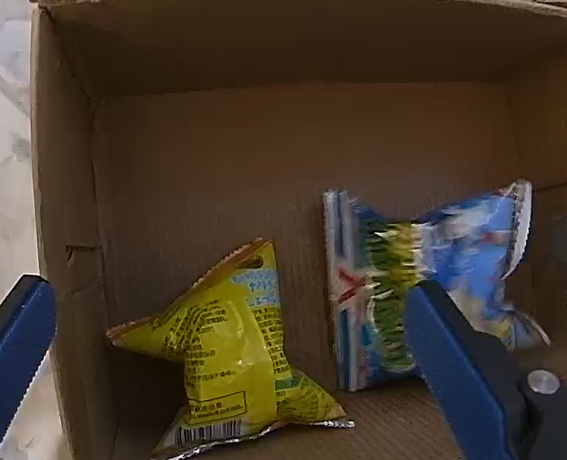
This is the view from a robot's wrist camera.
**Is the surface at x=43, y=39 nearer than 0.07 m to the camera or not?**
no

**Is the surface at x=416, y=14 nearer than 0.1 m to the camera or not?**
no

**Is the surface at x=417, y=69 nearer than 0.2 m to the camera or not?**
no

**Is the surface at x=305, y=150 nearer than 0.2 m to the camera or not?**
no

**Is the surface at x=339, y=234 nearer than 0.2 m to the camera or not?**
no

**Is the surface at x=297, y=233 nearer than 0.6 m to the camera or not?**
yes

